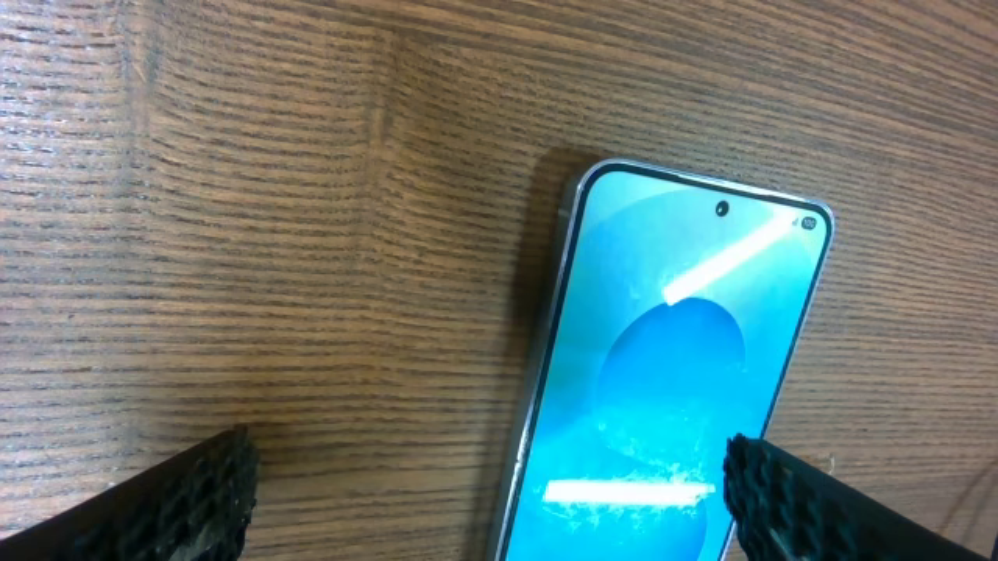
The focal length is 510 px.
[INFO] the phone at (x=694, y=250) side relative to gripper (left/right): Right
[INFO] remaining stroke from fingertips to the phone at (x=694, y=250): 3.2cm
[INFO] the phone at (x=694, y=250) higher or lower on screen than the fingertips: Higher
